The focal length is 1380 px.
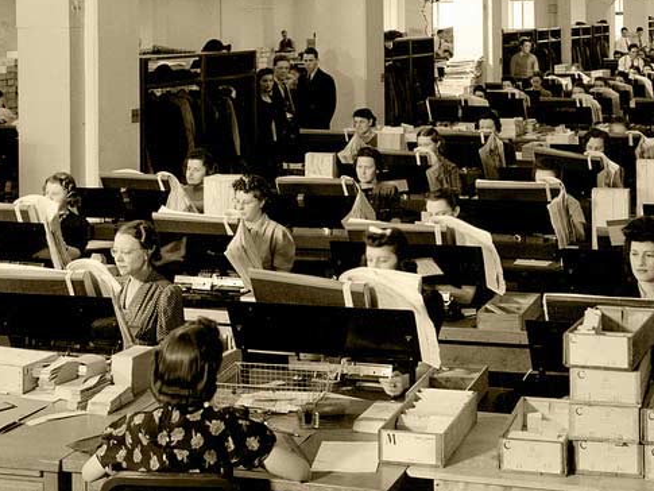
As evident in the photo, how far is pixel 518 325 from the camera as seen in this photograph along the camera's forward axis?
575 cm

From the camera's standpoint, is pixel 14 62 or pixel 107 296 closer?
pixel 107 296

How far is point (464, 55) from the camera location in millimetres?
20122

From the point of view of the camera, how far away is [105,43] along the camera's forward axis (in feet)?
35.7

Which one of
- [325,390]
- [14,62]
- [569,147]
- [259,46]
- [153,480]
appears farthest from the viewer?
[259,46]

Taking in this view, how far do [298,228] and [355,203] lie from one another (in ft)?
1.70

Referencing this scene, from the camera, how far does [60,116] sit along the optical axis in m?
10.8

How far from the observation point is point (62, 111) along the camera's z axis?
10.8m

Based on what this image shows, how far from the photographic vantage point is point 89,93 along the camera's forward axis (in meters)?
10.9

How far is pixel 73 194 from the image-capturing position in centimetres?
843

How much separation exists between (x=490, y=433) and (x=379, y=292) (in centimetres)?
81

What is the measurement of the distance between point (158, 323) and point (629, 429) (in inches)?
98.6

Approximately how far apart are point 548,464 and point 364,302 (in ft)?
4.05

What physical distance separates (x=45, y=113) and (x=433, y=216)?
464 cm

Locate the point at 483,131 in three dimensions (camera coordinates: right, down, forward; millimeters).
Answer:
(1428, -1041, 12530)

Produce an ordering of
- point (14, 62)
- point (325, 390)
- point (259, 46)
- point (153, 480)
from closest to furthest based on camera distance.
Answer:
point (153, 480), point (325, 390), point (14, 62), point (259, 46)

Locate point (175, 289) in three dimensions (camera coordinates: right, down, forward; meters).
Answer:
(-0.63, 0.18, 5.77)

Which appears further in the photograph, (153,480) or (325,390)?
(325,390)

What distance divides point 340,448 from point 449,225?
2.70m

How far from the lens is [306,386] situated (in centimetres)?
471

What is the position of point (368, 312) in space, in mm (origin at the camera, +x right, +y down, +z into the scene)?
(139, 222, 4563)

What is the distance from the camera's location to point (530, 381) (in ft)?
16.6

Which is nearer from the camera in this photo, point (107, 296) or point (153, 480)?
point (153, 480)
